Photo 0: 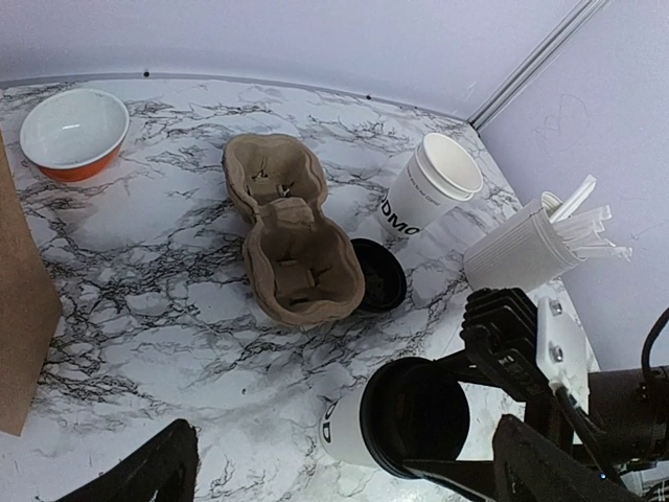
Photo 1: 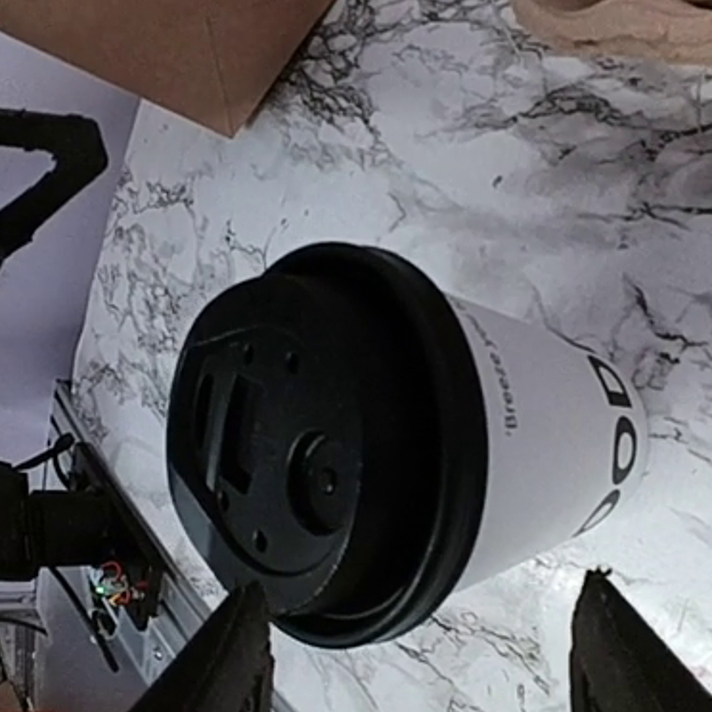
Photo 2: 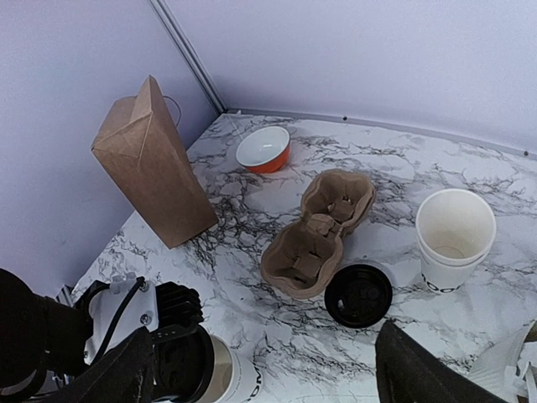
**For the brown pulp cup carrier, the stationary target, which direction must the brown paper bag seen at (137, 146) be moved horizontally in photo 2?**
right

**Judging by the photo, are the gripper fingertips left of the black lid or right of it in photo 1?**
right

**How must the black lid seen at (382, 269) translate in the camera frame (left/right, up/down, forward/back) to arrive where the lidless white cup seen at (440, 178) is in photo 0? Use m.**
right: 0.057 meters / up: 0.097 meters / back: 0.057 meters

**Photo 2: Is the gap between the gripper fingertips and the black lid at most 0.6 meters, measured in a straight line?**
yes

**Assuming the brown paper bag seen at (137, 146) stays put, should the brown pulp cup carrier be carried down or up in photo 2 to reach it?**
up

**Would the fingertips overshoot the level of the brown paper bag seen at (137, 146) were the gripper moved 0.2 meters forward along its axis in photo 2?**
no

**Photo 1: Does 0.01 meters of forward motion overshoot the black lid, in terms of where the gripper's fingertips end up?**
no

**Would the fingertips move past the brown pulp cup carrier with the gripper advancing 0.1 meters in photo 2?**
no

